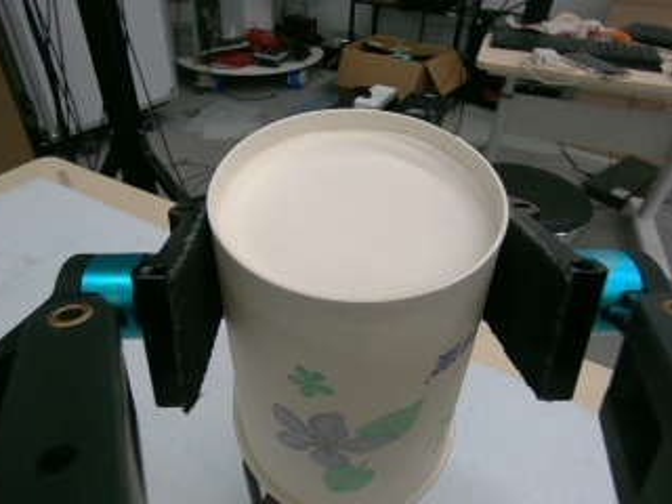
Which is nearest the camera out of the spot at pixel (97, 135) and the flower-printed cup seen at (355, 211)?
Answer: the flower-printed cup seen at (355, 211)
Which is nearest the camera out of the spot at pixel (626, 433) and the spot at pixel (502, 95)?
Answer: the spot at pixel (626, 433)
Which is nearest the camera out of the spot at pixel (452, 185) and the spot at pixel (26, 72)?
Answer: the spot at pixel (452, 185)
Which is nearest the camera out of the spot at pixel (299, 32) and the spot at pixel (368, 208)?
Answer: the spot at pixel (368, 208)
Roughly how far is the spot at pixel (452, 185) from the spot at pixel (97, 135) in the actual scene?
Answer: 227.4 centimetres
